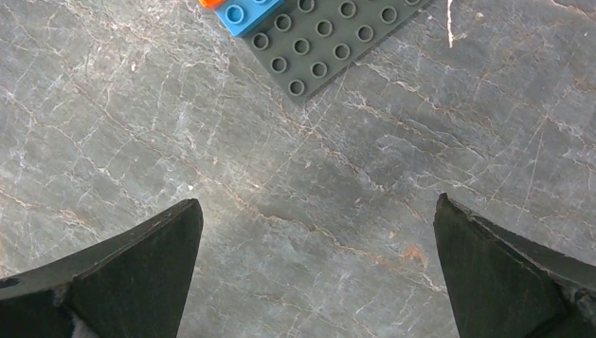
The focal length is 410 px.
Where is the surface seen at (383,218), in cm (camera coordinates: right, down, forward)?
(5.6, 3.2, 26.5)

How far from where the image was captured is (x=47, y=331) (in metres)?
0.07

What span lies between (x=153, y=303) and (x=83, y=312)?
33 mm

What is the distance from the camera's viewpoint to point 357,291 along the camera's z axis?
0.28 m

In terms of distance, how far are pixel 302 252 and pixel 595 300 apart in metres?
0.22

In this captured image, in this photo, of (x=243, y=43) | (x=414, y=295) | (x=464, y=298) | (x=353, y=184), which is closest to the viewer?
(x=464, y=298)

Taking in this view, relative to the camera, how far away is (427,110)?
0.24m

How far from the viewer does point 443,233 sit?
0.443ft

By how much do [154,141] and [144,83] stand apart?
0.118 feet

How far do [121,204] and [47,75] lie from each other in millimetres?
88

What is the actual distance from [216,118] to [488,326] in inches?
7.62

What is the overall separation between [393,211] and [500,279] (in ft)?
0.56

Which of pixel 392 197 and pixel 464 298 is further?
pixel 392 197

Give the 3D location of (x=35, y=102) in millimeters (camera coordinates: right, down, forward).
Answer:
(-158, -40, 255)

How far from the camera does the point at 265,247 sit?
0.900 ft

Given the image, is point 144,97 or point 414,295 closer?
point 144,97

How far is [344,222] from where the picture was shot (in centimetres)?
26.7

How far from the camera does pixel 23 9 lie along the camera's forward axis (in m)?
0.24

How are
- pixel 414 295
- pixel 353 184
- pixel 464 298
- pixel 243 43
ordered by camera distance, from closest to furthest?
1. pixel 464 298
2. pixel 243 43
3. pixel 353 184
4. pixel 414 295

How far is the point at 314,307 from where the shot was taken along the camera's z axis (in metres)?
0.28

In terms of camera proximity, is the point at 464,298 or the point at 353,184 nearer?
the point at 464,298

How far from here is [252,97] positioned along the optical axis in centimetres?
24.7

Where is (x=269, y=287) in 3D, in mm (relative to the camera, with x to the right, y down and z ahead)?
(-19, 80, 282)
